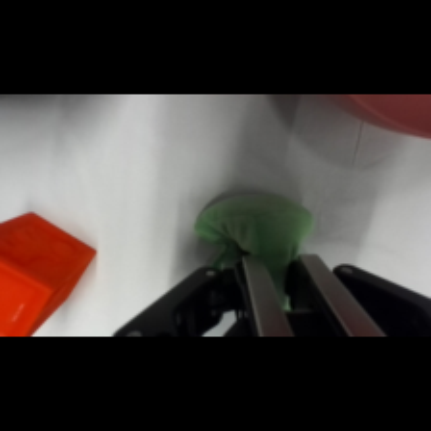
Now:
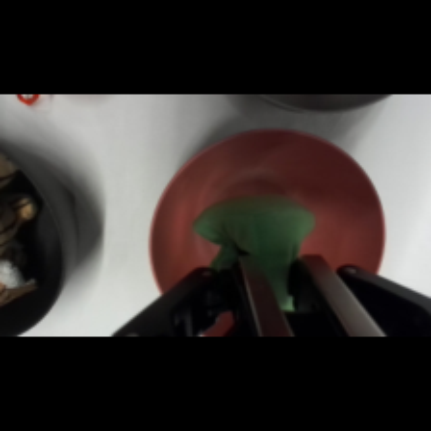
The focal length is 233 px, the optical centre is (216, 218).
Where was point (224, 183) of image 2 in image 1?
out of view
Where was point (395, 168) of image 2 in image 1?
out of view
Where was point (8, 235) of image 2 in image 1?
out of view
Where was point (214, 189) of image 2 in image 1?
out of view
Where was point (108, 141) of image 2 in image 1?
out of view
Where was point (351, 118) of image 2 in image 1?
out of view
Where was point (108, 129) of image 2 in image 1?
out of view
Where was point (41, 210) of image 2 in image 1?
out of view
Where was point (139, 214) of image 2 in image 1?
out of view
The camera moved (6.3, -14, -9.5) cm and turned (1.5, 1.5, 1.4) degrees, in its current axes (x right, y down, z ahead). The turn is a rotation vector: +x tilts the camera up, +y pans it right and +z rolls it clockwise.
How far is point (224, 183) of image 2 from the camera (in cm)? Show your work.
Same point in image 1: out of view, so can't triangulate
Depth by eye ≈ 21.2 cm
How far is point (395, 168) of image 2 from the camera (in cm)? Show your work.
Same point in image 1: out of view, so can't triangulate
Depth by eye ≈ 22.0 cm
